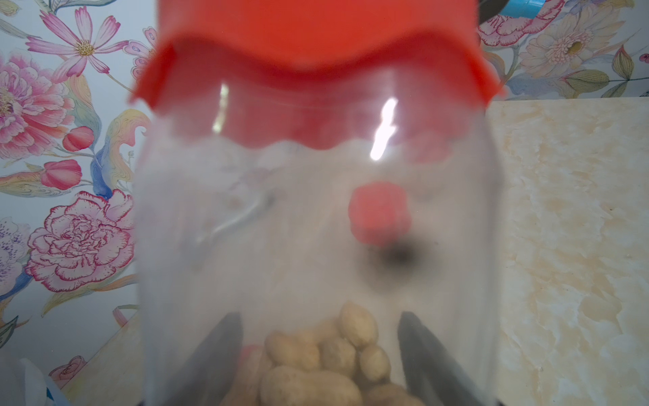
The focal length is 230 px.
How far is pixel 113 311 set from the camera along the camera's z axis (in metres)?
0.407

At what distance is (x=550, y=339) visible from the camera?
23.3 cm

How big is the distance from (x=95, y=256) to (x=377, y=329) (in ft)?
1.494

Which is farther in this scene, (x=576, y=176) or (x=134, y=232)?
(x=134, y=232)

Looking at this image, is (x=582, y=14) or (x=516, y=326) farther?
(x=582, y=14)

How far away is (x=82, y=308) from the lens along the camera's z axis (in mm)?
375

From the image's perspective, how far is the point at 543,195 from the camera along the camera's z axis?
0.339 meters

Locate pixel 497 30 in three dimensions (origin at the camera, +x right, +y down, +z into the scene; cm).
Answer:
(39.7, -35.2, 51.1)

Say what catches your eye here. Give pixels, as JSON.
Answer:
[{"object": "jar", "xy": [308, 229]}, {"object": "peanuts", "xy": [327, 359]}]

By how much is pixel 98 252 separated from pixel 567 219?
710 millimetres

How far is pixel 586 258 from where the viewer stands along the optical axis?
27.0cm

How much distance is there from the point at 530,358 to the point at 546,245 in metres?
0.140

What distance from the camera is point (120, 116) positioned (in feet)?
1.205

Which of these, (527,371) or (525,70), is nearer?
(527,371)

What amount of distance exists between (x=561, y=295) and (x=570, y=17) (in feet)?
1.704

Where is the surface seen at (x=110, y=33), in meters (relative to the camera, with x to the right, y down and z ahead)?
(-0.318, -0.231, 0.341)

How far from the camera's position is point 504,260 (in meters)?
0.295

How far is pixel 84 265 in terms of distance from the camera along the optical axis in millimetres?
367
